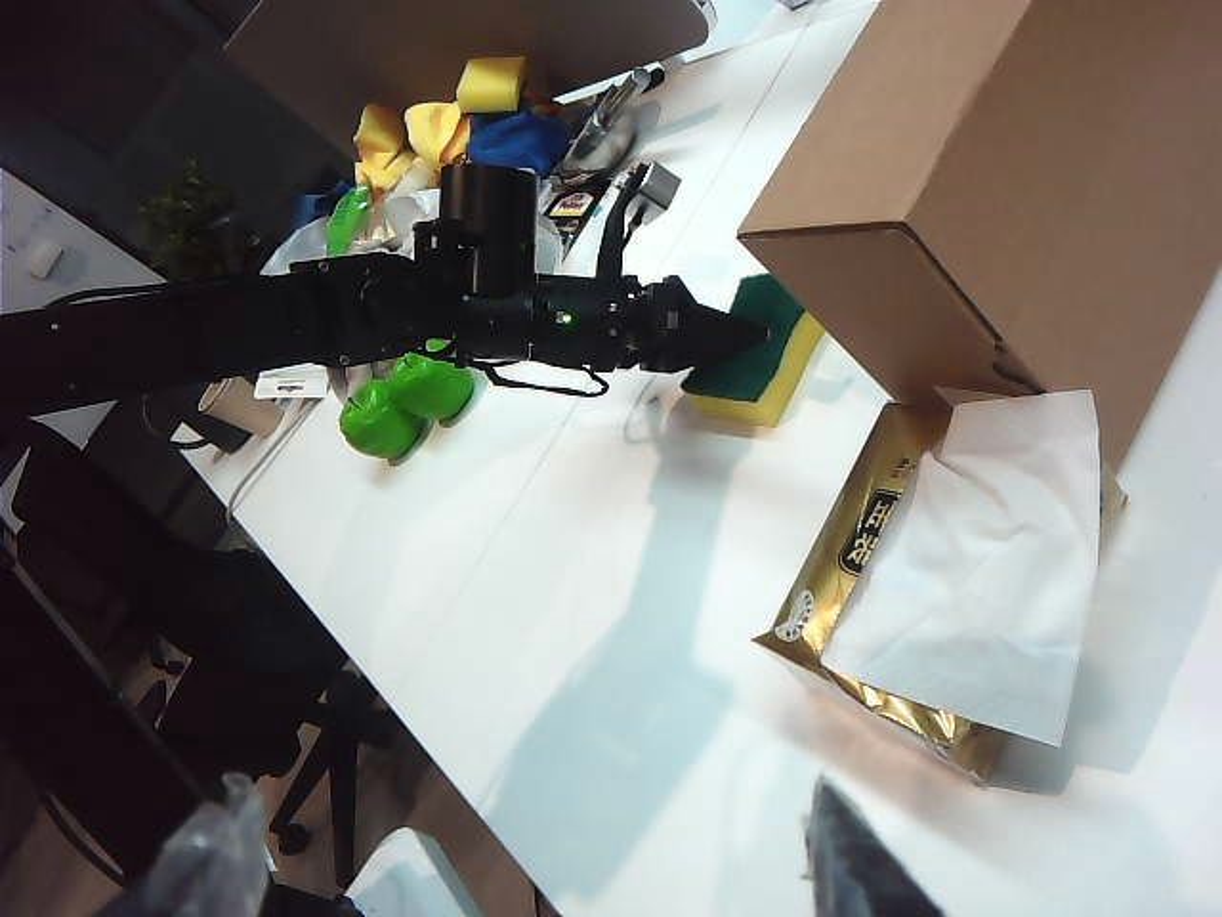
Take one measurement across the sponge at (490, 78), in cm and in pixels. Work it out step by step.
Actual span ≈ 7.0 cm
Edges: (490, 58), (490, 111)
Apparent span = 111 − 58 = 53 px
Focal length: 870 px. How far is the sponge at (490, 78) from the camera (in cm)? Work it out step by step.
Distance = focal length × actual span / apparent span = 870 × 7.0 / 53 = 114.9 cm
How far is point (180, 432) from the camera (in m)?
1.549
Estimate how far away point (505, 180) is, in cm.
51.4
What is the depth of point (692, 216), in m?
0.768
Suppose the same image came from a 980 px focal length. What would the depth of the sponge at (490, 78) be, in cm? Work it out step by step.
Distance = focal length × actual span / apparent span = 980 × 7.0 / 53 = 129.4 cm
